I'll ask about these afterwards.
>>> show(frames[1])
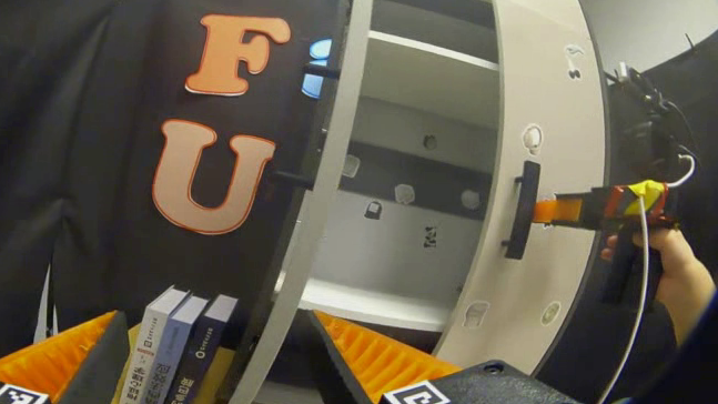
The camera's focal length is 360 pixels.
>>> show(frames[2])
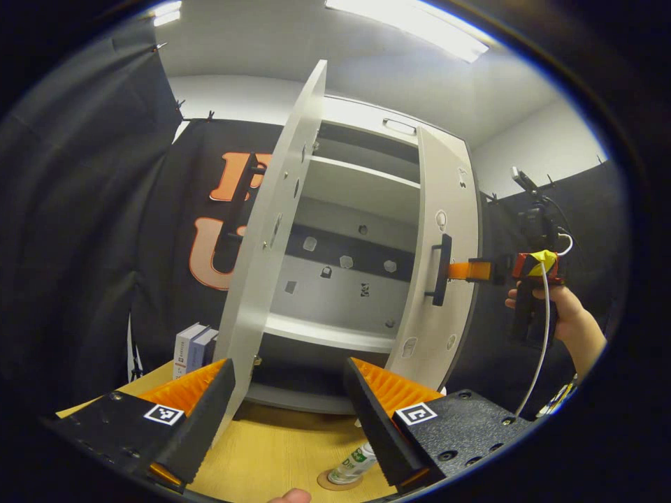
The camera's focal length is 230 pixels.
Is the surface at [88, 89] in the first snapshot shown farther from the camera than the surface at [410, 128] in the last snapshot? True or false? true
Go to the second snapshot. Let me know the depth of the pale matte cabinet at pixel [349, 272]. 73cm
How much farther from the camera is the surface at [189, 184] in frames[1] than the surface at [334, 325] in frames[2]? 15cm
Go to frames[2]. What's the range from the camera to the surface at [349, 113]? 55cm
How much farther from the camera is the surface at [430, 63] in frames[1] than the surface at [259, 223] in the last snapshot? 36cm
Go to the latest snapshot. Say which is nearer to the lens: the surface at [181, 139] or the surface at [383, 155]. the surface at [383, 155]
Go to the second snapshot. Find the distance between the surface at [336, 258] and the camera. 73cm
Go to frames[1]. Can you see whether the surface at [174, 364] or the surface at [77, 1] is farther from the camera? the surface at [77, 1]
